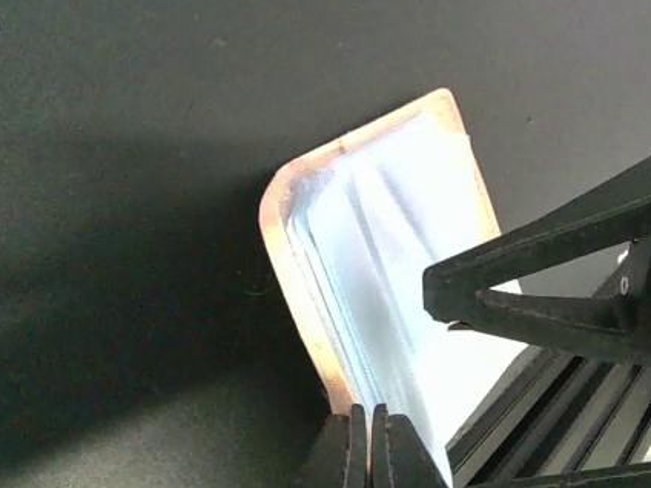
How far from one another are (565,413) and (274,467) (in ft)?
0.55

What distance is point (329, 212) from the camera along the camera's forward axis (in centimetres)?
16.8

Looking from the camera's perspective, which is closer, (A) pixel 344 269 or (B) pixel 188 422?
(B) pixel 188 422

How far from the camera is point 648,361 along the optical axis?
166 millimetres

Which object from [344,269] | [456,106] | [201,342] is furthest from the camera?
[456,106]

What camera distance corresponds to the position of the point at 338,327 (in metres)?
0.16

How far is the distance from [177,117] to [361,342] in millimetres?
77

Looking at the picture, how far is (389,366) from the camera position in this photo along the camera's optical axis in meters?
0.17

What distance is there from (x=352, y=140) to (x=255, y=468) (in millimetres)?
97

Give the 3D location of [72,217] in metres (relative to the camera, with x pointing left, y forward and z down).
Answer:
(0.053, 0.129, -0.006)

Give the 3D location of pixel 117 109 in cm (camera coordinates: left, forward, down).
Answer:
(4.7, 13.8, -3.0)

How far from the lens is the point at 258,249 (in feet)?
0.53

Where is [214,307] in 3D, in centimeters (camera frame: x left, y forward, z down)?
(2.7, 15.0, 1.6)

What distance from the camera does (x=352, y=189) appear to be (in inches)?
6.92

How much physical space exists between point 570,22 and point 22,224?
0.28 meters

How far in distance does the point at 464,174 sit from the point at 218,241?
103 millimetres

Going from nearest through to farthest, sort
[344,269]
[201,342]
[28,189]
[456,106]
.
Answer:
1. [28,189]
2. [201,342]
3. [344,269]
4. [456,106]

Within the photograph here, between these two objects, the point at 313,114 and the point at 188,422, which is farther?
the point at 313,114

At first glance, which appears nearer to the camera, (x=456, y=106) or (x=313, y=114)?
(x=313, y=114)

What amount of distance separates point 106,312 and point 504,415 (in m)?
0.17

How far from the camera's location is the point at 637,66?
0.37 metres

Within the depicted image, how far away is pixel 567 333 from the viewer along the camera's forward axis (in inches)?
6.47

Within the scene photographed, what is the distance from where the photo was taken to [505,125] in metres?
0.25
